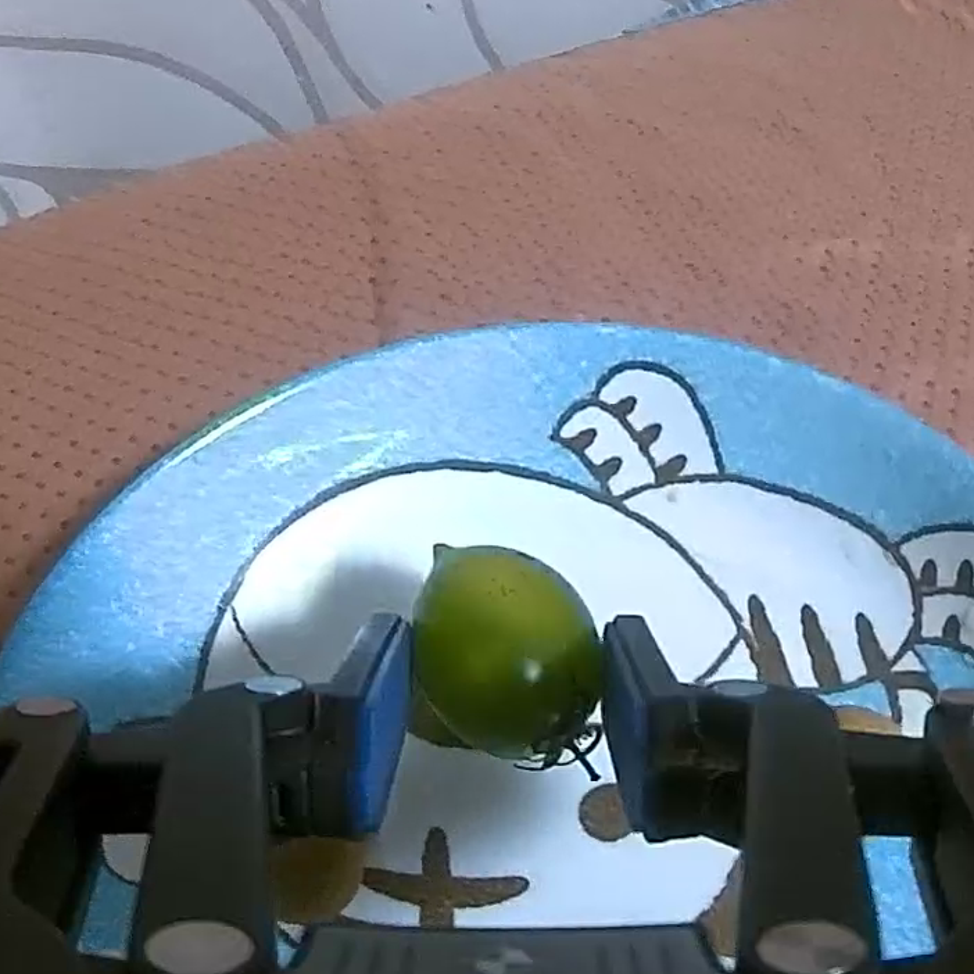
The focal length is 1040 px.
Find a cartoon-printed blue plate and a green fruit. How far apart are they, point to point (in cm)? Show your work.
Cartoon-printed blue plate: pixel (784, 526), depth ≈ 20.7 cm
Green fruit: pixel (507, 652), depth ≈ 14.4 cm
Offset across the image ≈ 5.7 cm
Depth offset = 20.7 − 14.4 = 6.3 cm
Straight-line distance = √(offset across the image² + depth offset²) = √(5.7² + 6.3²) = 8.5 cm
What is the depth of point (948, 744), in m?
0.087
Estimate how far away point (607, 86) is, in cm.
34.5
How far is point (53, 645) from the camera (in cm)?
17.0
